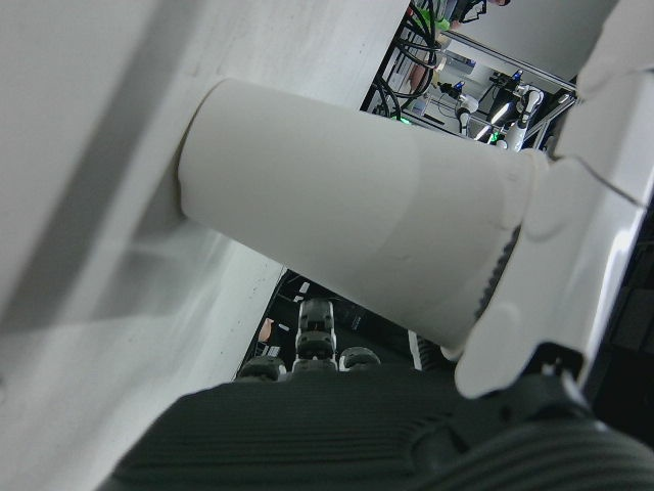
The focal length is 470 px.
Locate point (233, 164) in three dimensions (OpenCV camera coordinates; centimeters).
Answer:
(-2.8, -2.5, 14.0)

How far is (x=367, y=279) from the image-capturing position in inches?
5.07

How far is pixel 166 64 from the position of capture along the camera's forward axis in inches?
4.77

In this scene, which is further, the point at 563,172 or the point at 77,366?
the point at 77,366

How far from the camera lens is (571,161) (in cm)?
8.2

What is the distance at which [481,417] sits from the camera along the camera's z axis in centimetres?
7.7

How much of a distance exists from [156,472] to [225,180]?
8.9 cm

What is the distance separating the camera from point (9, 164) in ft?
0.285

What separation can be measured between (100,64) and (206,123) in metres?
0.048

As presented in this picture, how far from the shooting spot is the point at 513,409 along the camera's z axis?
0.072m

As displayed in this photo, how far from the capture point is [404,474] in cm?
7.1

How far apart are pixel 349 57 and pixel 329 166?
0.802 ft

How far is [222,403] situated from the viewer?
84 millimetres

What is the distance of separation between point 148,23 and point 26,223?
2.04 inches

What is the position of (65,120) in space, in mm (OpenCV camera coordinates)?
(-53, -26, 96)

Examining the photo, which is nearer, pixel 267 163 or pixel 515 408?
pixel 515 408

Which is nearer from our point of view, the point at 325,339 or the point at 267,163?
the point at 267,163

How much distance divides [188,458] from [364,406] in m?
0.030

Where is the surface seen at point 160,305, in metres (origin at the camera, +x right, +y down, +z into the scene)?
(-0.069, 0.023, 0.196)

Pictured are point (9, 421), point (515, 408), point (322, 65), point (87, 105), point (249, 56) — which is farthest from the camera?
point (322, 65)

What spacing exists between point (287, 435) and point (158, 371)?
0.582 feet

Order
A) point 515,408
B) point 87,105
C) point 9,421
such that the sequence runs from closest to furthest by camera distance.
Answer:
1. point 515,408
2. point 87,105
3. point 9,421

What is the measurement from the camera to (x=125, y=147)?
4.75 inches
